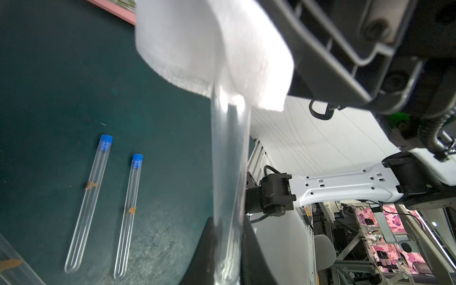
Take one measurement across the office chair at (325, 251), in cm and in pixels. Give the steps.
Real size ≈ 22.2 cm
Edge pixels: (324, 234), (326, 268)
Size in pixels = √((326 - 324)² + (268 - 234)²) = 34 px
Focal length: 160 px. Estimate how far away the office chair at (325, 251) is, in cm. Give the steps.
Depth = focal length · real size / size in pixels = 160 · 22.2 / 34 = 104.5 cm
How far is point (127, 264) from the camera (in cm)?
21.8
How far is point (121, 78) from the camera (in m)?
0.307
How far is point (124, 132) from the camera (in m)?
0.276
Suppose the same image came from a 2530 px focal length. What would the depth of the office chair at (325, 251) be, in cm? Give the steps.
Depth = focal length · real size / size in pixels = 2530 · 22.2 / 34 = 1651.9 cm
